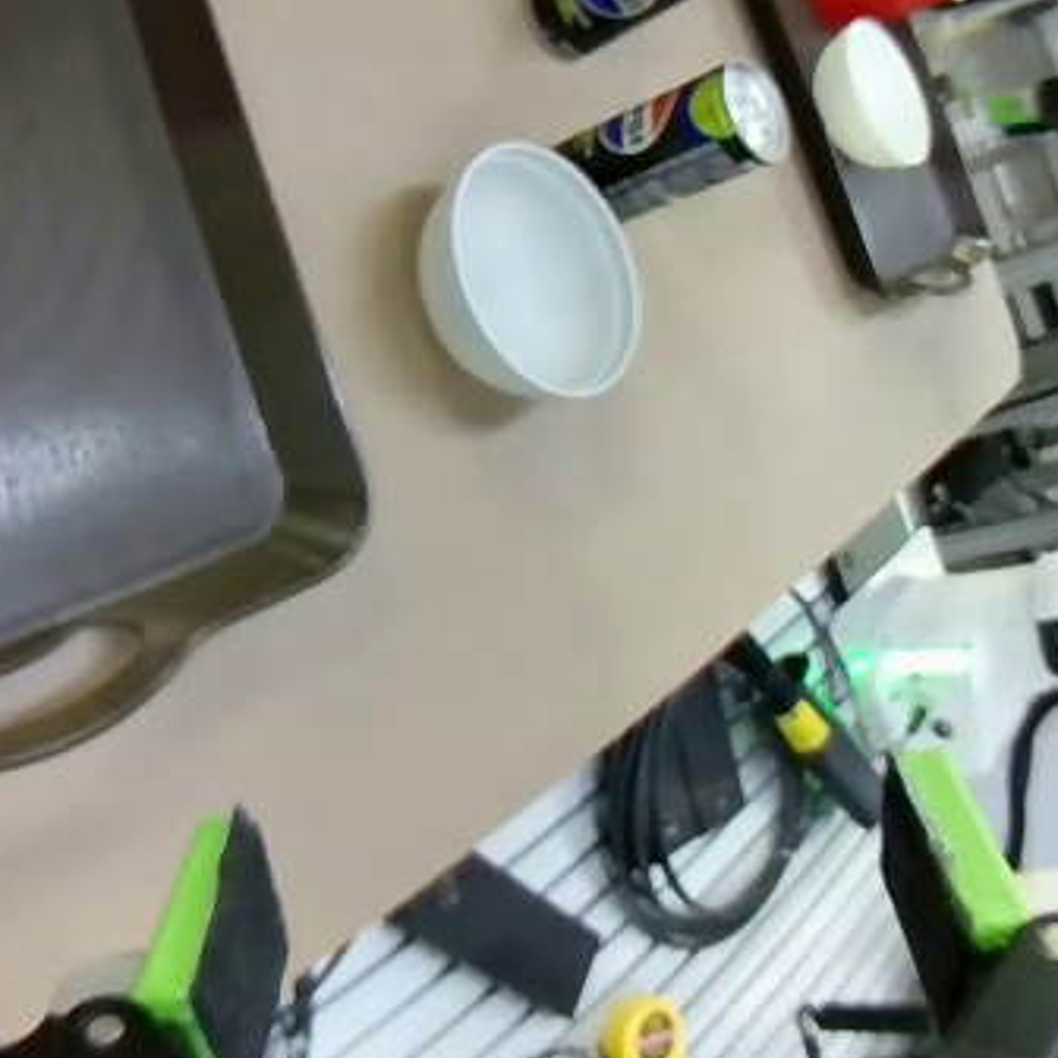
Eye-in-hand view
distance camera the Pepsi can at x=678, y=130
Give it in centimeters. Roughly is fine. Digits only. 51
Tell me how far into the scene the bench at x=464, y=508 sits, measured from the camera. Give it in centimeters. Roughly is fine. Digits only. 49
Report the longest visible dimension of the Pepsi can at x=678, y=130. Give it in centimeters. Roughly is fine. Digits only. 10
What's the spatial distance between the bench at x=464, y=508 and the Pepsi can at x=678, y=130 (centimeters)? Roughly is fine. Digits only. 19
